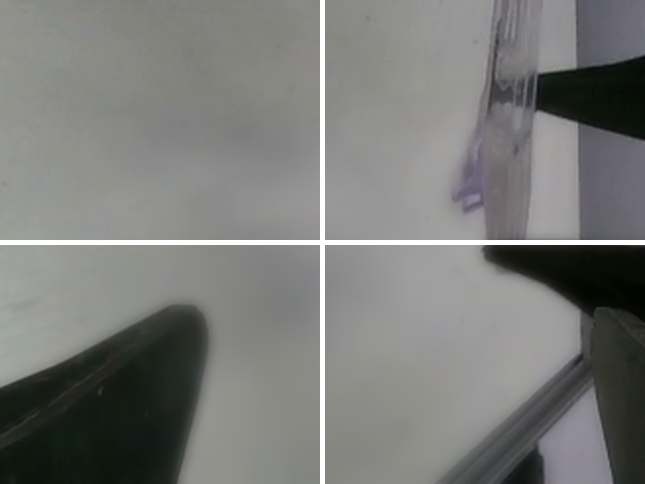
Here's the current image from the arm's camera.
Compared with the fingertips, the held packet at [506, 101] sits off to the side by 1.3 in to the right.
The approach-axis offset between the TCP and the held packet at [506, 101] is 4.6 in.
